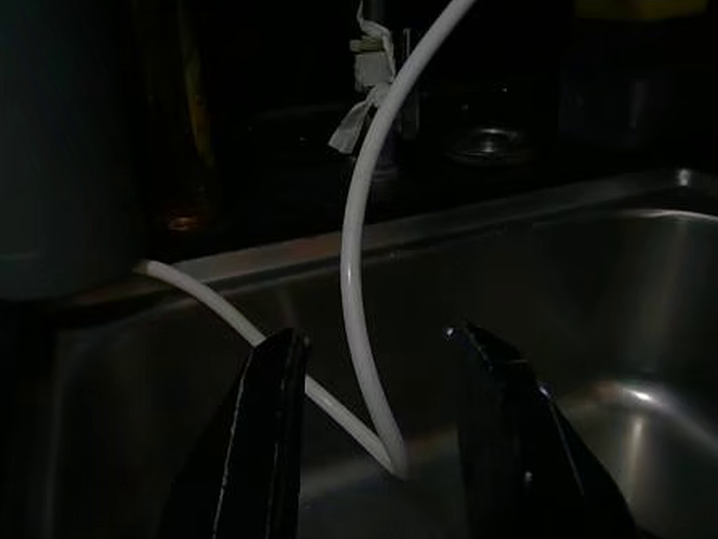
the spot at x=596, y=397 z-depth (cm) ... 55.1
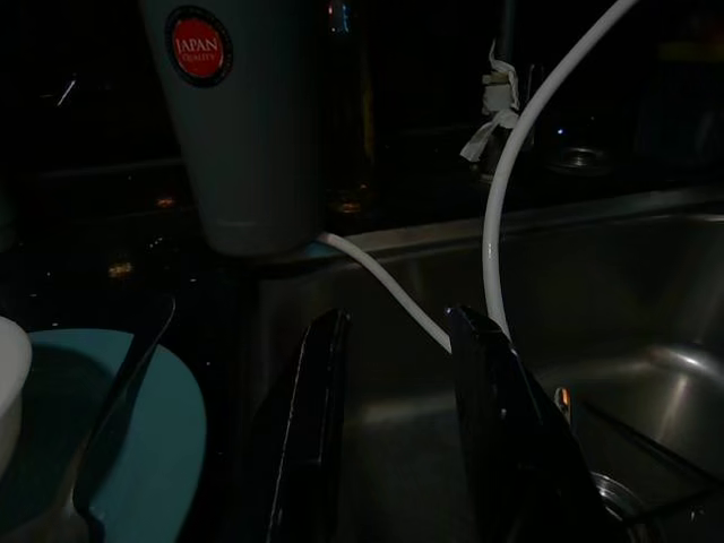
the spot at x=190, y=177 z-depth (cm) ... 33.9
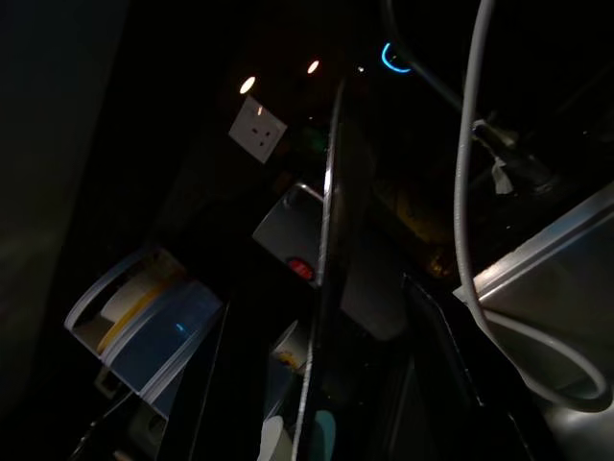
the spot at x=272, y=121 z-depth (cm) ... 58.6
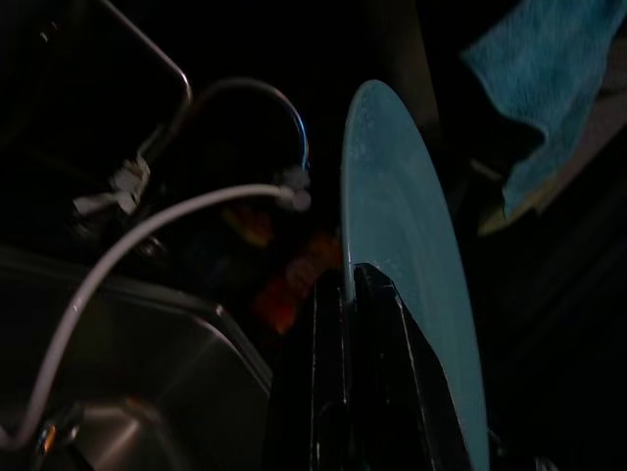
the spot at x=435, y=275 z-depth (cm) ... 22.4
